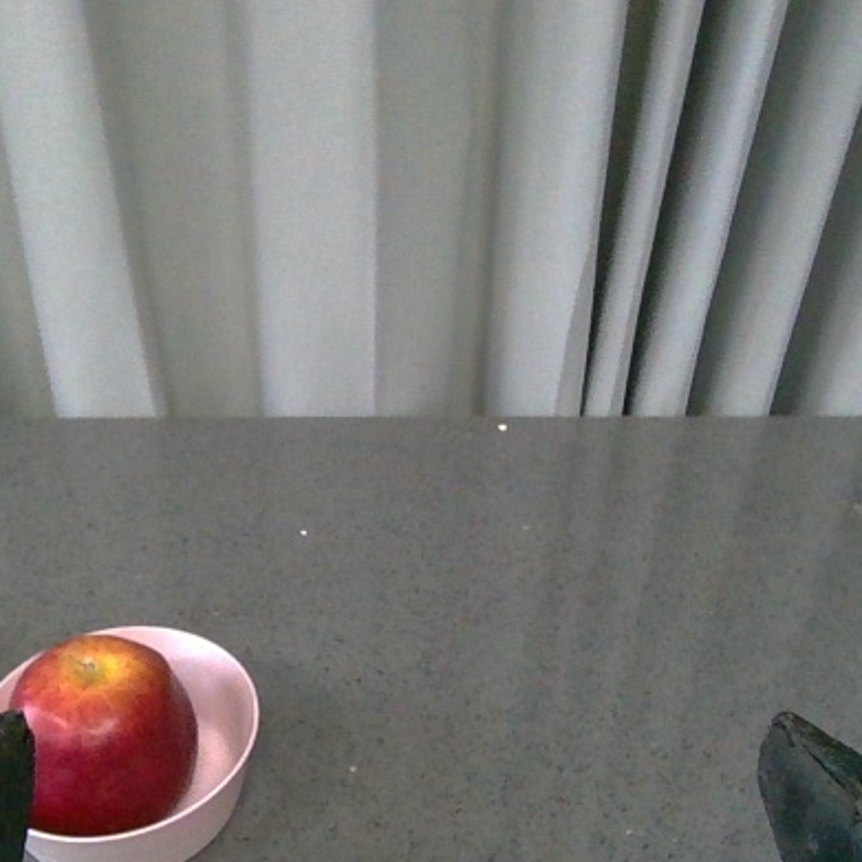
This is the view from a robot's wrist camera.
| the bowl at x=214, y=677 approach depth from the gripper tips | 24 centimetres |
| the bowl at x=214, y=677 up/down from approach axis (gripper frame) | 19 centimetres down |
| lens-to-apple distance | 34 centimetres |
